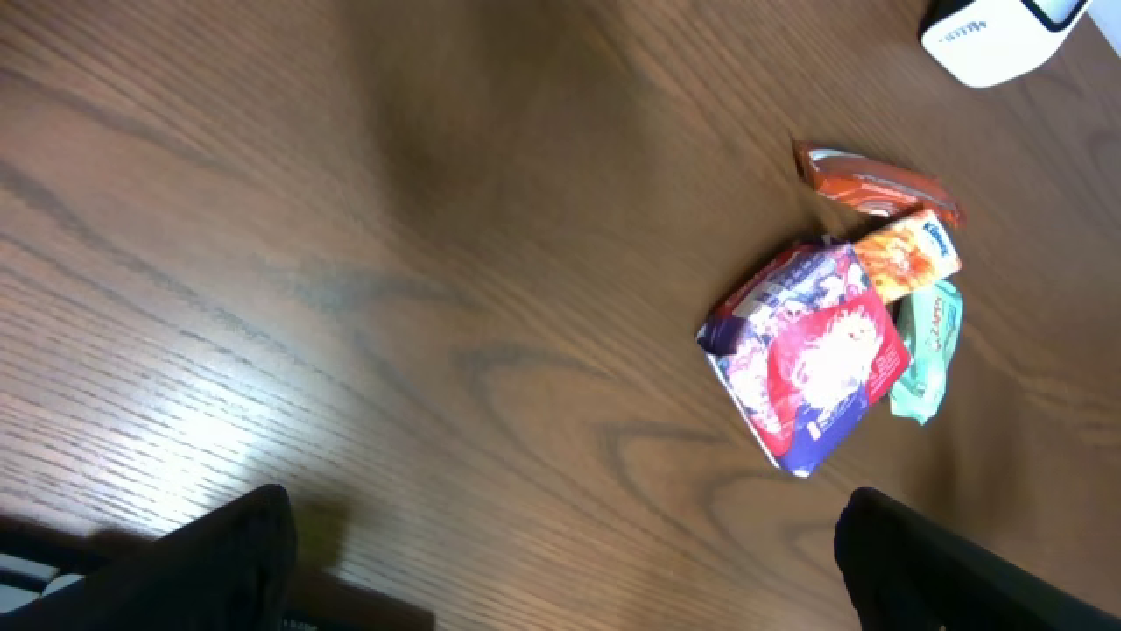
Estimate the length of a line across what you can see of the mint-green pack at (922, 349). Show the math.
Real size ≈ 11.1 cm
Edge pixels: (906, 416), (939, 281)
Apparent size = √((939 − 906)² + (416 − 281)²) = 139 px
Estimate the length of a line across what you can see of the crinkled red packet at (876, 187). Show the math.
Real size ≈ 3.6 cm
Edge pixels: (870, 212), (884, 163)
Apparent size = √((884 − 870)² + (212 − 163)²) = 51 px
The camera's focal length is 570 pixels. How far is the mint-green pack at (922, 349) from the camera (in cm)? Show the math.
Depth = focal length × real size / apparent size = 570 × 11.1 / 139 = 45.5 cm
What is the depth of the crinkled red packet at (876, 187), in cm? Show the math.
Depth = focal length × real size / apparent size = 570 × 3.6 / 51 = 40.2 cm
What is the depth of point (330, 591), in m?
0.34
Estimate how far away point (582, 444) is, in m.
0.39
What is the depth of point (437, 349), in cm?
34.6
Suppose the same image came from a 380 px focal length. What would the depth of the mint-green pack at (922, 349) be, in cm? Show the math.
Depth = focal length × real size / apparent size = 380 × 11.1 / 139 = 30.3 cm
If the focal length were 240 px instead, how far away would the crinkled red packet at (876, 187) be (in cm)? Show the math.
Depth = focal length × real size / apparent size = 240 × 3.6 / 51 = 16.9 cm
